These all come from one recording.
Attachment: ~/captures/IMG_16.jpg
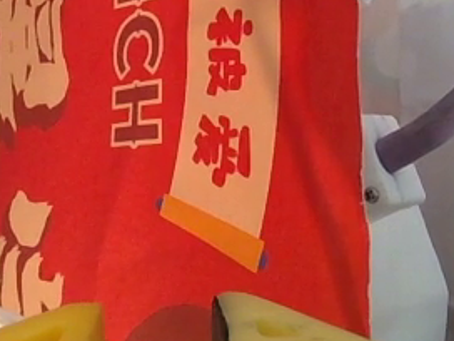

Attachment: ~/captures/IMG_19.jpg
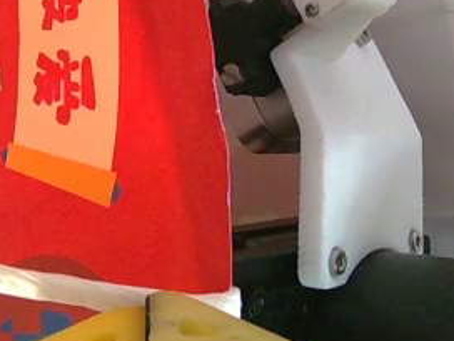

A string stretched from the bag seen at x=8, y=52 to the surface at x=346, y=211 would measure 3.3 inches.
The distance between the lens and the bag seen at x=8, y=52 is 5.7 inches.
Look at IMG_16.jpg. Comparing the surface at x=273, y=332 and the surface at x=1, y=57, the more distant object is the surface at x=1, y=57.
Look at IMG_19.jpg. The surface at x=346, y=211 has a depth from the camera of 6.1 inches.
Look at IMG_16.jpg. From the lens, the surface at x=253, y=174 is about 5.1 inches away.
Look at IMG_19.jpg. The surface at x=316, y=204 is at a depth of 5.9 inches.
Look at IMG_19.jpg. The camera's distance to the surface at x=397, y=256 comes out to 6.1 inches.
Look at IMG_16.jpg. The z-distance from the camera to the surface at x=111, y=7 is 6.7 inches.
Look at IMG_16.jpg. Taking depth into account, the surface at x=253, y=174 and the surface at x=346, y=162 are 0.7 inches apart.
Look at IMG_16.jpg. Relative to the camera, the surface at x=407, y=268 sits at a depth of 6.9 inches.
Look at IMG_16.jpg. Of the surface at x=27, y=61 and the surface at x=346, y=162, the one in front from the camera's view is the surface at x=346, y=162.
